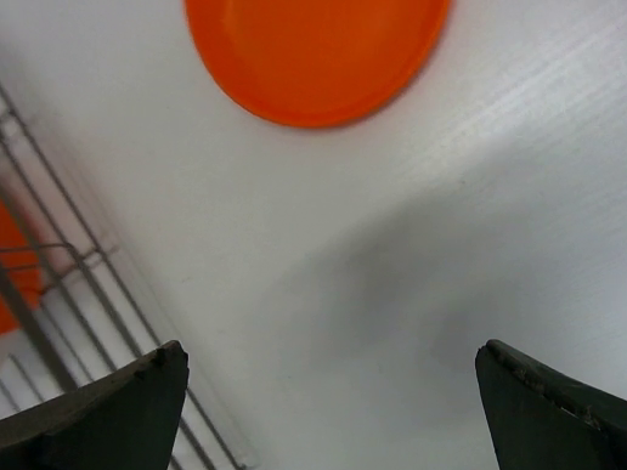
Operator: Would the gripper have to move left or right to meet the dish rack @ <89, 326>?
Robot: Left
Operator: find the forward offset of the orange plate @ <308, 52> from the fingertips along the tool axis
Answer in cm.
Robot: About 17.4 centimeters
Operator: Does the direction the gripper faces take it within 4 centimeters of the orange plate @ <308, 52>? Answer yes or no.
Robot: Yes
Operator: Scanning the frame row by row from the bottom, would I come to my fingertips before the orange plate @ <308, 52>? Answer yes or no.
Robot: Yes
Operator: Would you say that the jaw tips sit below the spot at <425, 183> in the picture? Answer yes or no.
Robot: Yes
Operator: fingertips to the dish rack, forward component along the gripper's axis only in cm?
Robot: About 13.2 centimeters
